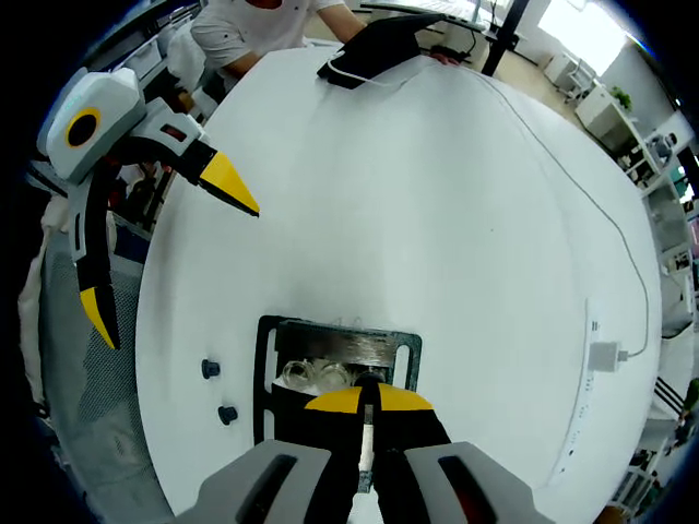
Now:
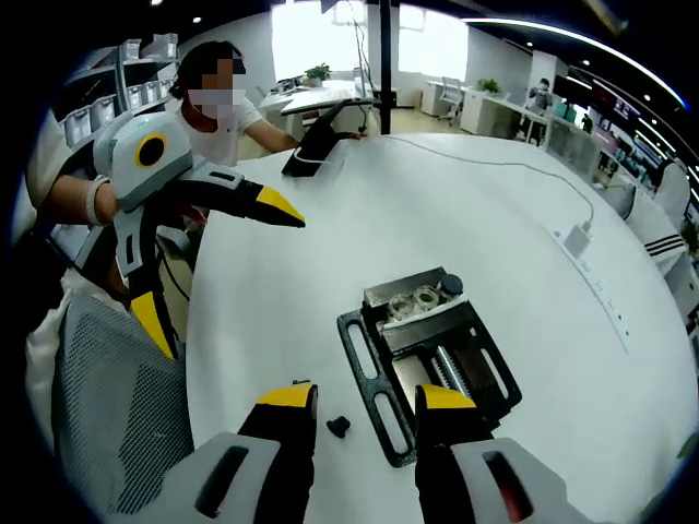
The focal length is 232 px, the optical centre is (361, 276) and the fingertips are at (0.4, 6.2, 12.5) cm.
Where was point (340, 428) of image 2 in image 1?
[227, 415]
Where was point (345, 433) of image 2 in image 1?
[231, 421]
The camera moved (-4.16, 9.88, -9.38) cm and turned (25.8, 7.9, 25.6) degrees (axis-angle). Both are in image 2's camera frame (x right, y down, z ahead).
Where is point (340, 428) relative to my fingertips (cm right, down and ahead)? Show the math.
Same point in image 1: (227, 415)
Lens distortion: too large to triangulate
Estimated depth ≈ 15.4 cm
Right of the camera ≈ -1.7 cm
Down from the camera ≈ 12.0 cm
Offset = (right, down, depth) - fingertips = (-1.7, 12.0, 15.4) - (0.4, 6.2, 12.5) = (-2.1, 5.8, 2.9) cm
Between the fingers? no
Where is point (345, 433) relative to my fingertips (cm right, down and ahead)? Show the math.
Same point in image 1: (231, 421)
Lens distortion: too large to triangulate
Estimated depth ≈ 16.0 cm
Right of the camera ≈ -1.3 cm
Down from the camera ≈ 13.0 cm
Offset = (right, down, depth) - fingertips = (-1.3, 13.0, 16.0) - (0.4, 6.2, 12.5) = (-1.7, 6.8, 3.5) cm
Between the fingers? no
